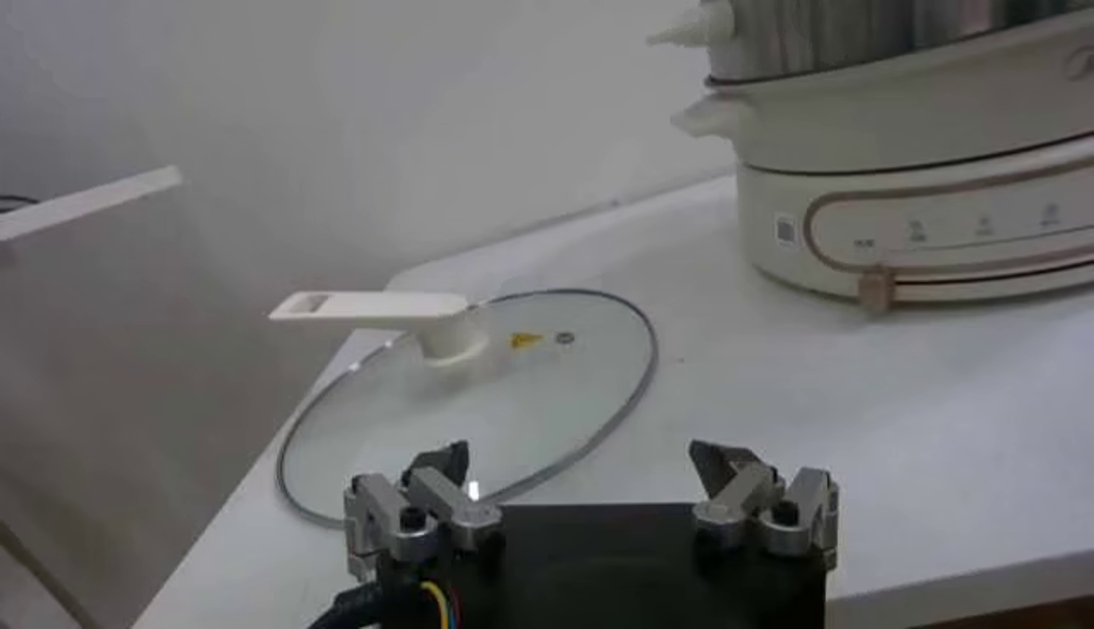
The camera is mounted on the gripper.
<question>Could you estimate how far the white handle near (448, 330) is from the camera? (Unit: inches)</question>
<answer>16.1</answer>
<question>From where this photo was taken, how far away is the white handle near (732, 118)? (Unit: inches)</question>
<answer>14.4</answer>
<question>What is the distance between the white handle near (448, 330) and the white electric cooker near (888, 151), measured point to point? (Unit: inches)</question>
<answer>11.5</answer>
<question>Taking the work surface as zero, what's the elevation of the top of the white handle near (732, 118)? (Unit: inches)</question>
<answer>5.6</answer>
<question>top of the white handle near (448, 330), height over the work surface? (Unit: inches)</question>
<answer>3.7</answer>
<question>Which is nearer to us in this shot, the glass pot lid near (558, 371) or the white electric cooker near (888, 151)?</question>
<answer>white electric cooker</answer>
